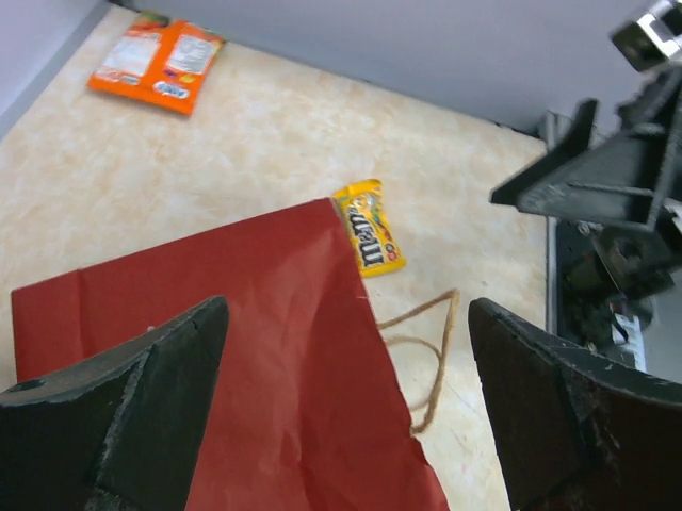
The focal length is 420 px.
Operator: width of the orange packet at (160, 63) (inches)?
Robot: Probably around 5.0 in.
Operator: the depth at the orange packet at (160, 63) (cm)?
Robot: It's about 56.0 cm away.
